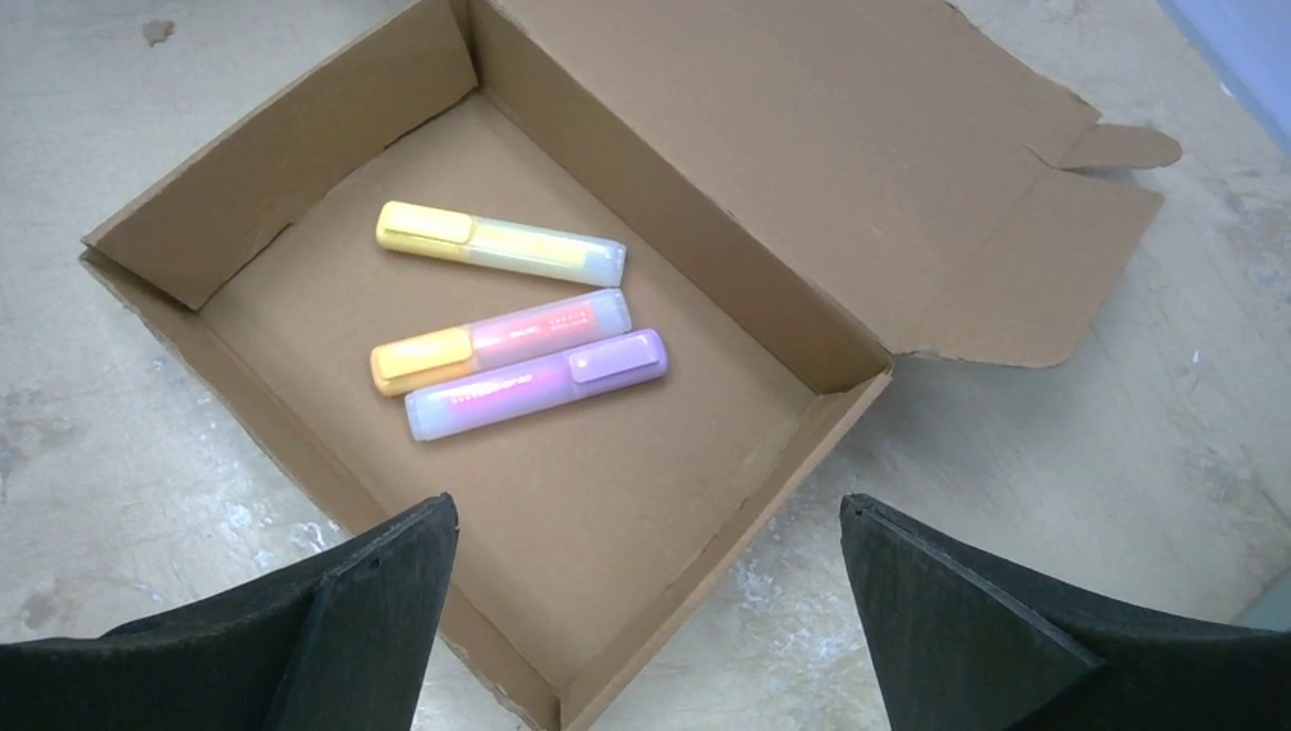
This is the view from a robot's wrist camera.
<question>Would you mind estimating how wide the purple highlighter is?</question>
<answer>Roughly 2.2 cm.</answer>
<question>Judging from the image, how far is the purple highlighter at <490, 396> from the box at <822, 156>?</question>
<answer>roughly 18.7 cm</answer>
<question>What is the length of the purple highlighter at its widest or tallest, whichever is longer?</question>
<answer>It comes to about 11.6 cm.</answer>
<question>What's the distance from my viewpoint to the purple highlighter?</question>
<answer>29.0 cm from the camera.</answer>
